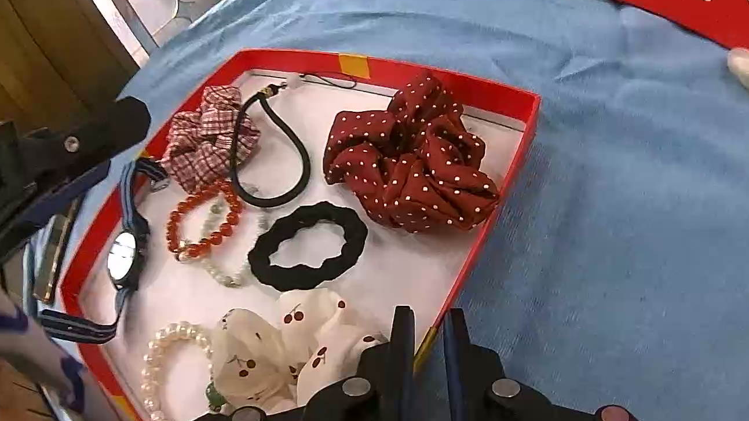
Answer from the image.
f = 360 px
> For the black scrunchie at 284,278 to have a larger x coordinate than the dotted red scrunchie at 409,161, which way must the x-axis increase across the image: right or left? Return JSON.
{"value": "left"}
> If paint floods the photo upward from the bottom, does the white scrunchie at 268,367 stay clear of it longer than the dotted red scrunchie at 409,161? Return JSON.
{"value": "no"}
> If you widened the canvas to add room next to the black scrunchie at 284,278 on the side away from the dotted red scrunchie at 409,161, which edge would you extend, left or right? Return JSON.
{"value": "left"}
